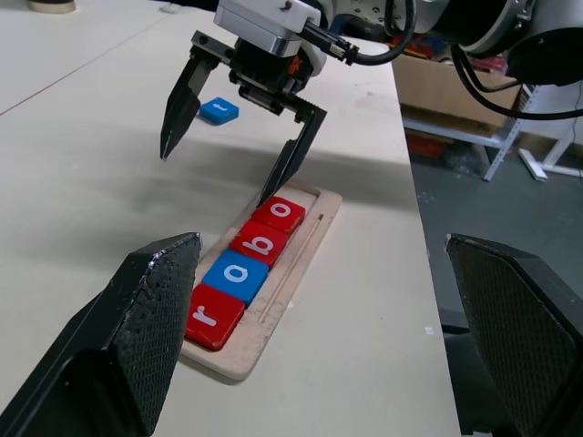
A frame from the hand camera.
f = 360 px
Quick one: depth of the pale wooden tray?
Around 24.1 cm
